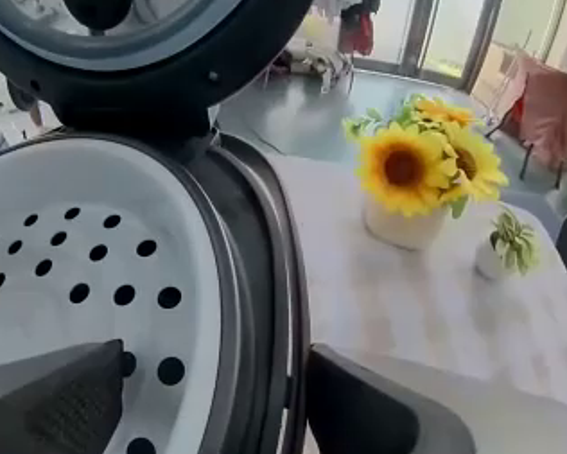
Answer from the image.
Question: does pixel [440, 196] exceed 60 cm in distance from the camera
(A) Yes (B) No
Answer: B

